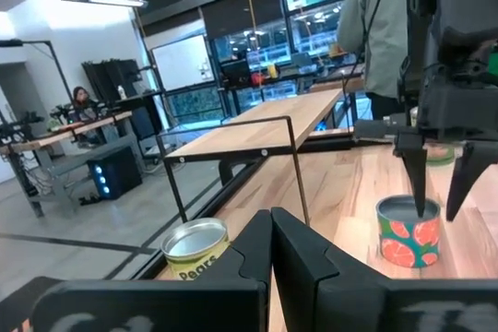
Is the target, the red-orange fruit label, left or right of where the fingers are? Answer: right
how far forward along the gripper's axis is the red-orange fruit label relative to the finger tips
Use cm. Answer: 17.4
